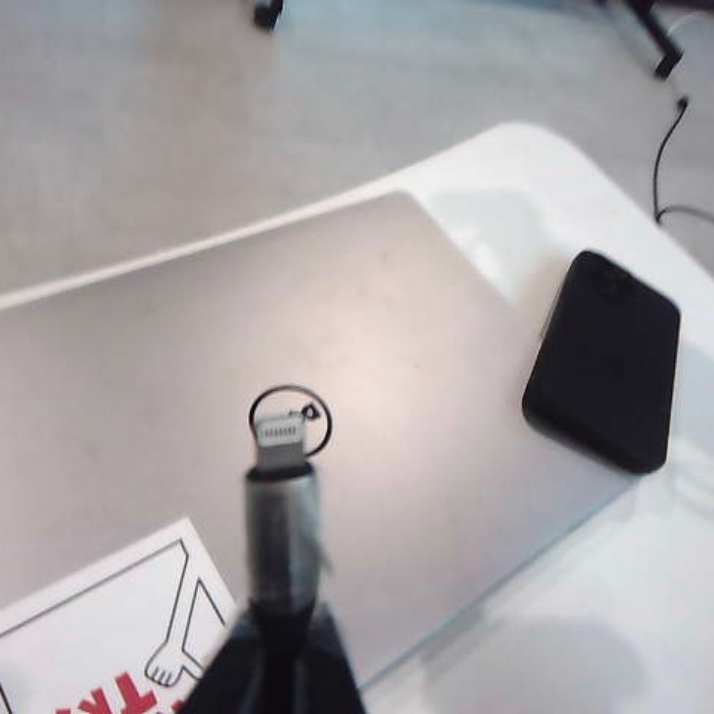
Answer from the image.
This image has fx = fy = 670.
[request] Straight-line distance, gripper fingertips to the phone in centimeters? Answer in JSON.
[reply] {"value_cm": 31.5}
